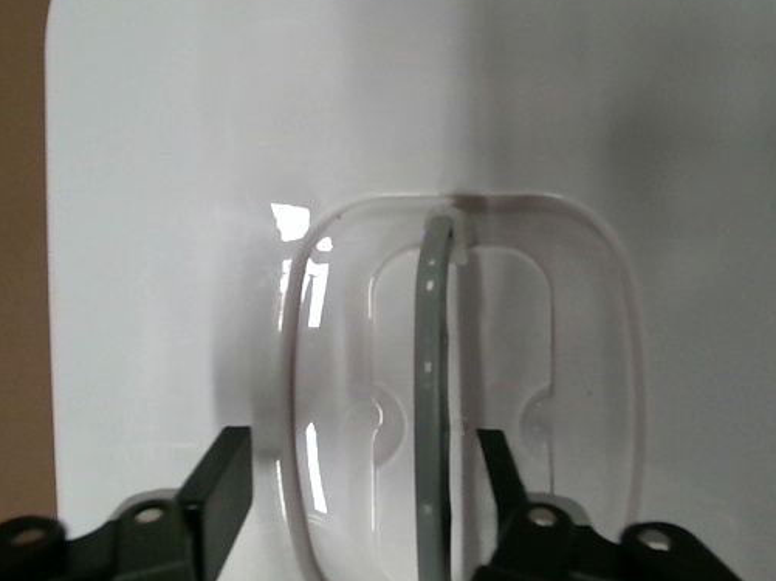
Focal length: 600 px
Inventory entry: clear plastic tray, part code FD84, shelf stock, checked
**Question:** Is the spot at [432, 426] on the left or right of the gripper as seen in the photo? Reply in plain English.
**Answer:** The spot at [432, 426]? right.

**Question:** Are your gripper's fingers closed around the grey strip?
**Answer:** No, they're apart

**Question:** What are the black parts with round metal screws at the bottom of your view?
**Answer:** Your gripper's fingers

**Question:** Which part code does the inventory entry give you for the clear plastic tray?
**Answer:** FD84

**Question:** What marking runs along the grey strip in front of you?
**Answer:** A row of small pale dots

**Question:** If I'm the end effector, what's the offset to the spot at [211, 85] from my fingertips? Reply in plain English.
**Answer:** The spot at [211, 85] is 41mm left, 101mm up and 7mm forward.

**Question:** camera to the spot at [432, 426] distance pls
Reply in plain English.
**Answer:** I'd say 139mm.

